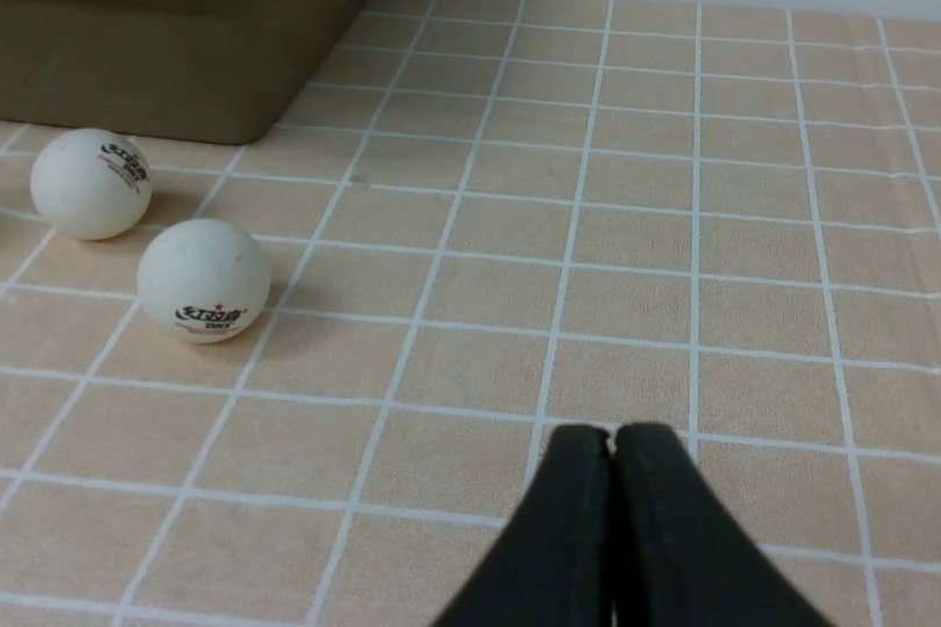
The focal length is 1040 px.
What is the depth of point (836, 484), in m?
0.31
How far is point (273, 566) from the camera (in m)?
0.28
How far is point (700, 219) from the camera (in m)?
0.42
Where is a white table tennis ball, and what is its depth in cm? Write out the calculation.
Position in the image: (91, 173)
Edge pixels: (90, 129), (90, 240)
Apparent size = 240 − 129 = 111 px
Actual size ≈ 4.0 cm
Distance = focal length × actual size ÷ apparent size = 1040 × 4.0 ÷ 111 = 37.5 cm
